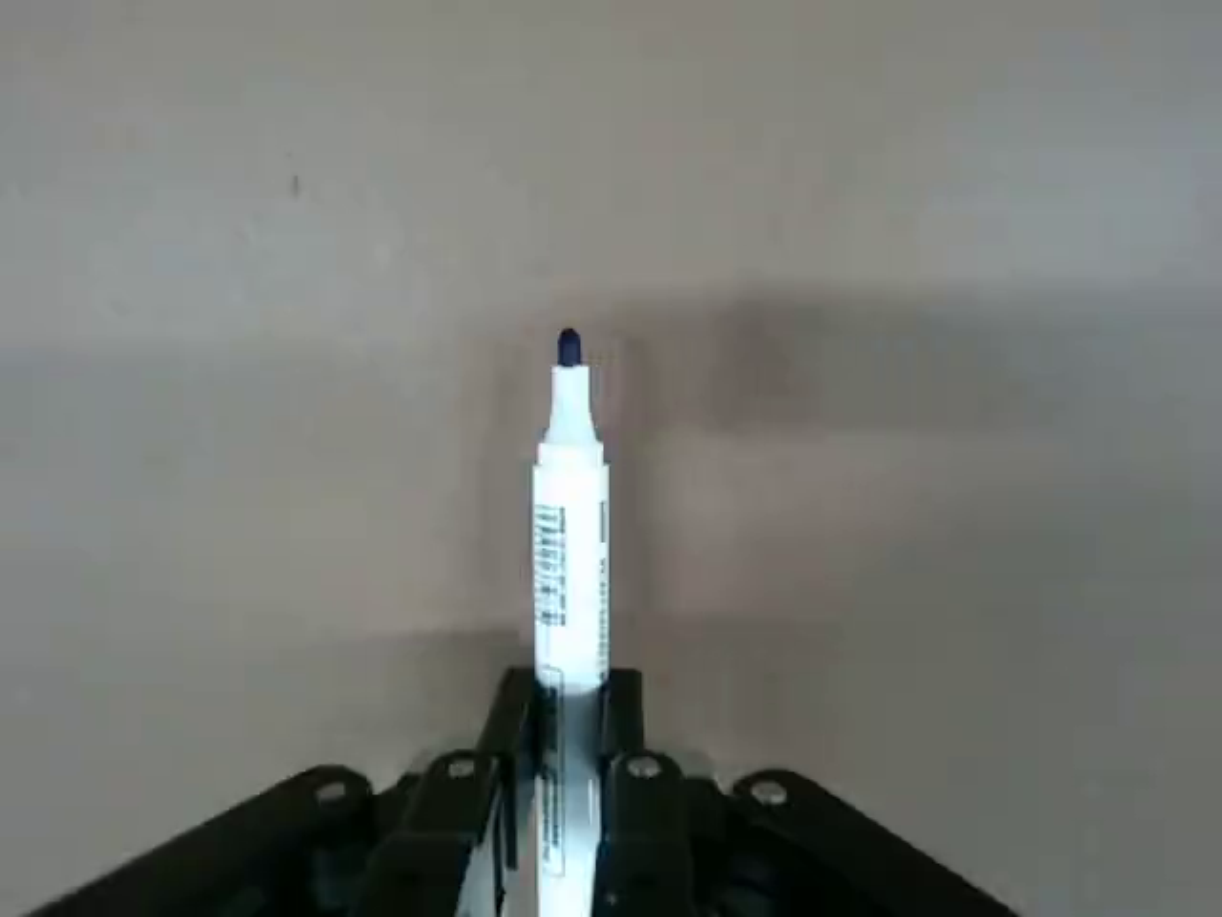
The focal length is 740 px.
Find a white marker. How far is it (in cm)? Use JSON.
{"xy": [569, 469], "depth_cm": 13.8}
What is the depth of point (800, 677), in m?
0.19
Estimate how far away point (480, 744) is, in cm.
11.9
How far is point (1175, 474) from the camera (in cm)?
17.8
